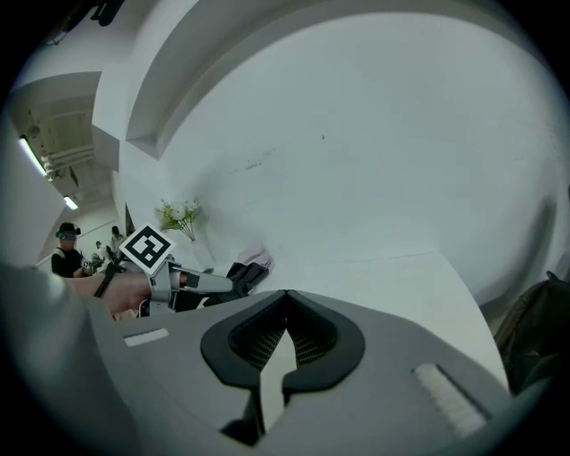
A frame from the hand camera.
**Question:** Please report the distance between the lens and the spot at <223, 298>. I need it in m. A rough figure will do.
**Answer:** Around 0.21 meters.

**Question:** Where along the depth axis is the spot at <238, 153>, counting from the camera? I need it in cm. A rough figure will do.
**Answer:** 31 centimeters from the camera.

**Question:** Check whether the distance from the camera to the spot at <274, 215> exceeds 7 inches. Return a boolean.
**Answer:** True

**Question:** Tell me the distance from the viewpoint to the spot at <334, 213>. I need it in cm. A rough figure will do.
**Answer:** 27 centimeters from the camera.

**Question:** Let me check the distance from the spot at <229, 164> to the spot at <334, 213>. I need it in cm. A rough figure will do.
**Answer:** Close to 30 centimeters.

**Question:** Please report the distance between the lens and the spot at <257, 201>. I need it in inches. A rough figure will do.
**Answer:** Depth: 13 inches.

